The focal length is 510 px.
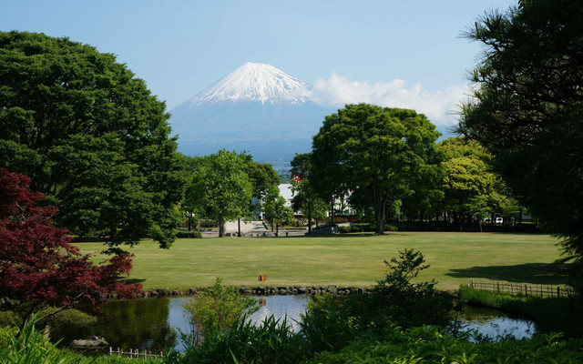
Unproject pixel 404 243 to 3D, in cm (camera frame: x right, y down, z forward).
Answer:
(1101, 597, 4938)

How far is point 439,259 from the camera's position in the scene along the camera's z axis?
36406mm

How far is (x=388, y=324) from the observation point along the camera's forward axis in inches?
344

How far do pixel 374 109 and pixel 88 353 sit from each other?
49.7m

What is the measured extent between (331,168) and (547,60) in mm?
43905

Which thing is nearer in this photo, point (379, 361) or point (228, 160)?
point (379, 361)

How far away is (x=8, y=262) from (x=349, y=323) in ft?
37.4

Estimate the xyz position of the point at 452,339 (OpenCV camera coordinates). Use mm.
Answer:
(1975, 1941, 6246)

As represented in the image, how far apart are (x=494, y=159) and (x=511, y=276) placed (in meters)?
14.9

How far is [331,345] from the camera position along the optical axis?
23.8ft

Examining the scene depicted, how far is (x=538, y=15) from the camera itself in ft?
44.2

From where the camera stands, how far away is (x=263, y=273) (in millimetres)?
31531

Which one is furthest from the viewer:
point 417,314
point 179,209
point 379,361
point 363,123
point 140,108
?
point 179,209

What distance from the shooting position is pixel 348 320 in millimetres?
9094

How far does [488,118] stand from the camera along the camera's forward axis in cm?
1648

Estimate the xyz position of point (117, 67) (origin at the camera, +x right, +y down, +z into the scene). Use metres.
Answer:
(-10.16, -6.69, 29.78)

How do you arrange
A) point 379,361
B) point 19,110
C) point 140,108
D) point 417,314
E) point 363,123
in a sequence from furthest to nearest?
1. point 363,123
2. point 140,108
3. point 19,110
4. point 417,314
5. point 379,361

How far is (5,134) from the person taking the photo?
23984 mm

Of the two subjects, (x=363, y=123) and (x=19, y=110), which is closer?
(x=19, y=110)

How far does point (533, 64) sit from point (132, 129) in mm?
21664

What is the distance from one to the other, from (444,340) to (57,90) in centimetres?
2266

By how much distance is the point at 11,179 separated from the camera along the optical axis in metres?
16.5

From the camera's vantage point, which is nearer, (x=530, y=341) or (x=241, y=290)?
(x=530, y=341)
